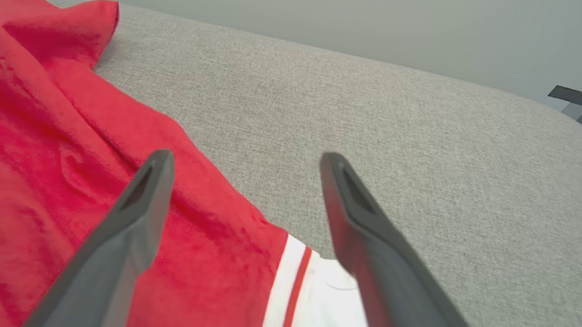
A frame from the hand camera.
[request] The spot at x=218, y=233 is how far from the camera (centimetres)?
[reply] about 18.2 centimetres
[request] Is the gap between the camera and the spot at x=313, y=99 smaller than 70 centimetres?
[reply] yes
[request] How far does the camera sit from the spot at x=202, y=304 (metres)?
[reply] about 0.161 metres
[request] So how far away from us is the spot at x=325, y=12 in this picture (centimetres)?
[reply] about 52.1 centimetres
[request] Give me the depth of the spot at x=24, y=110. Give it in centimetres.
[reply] about 17.6 centimetres
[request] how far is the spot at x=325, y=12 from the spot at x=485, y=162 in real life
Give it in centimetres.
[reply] about 32.4 centimetres
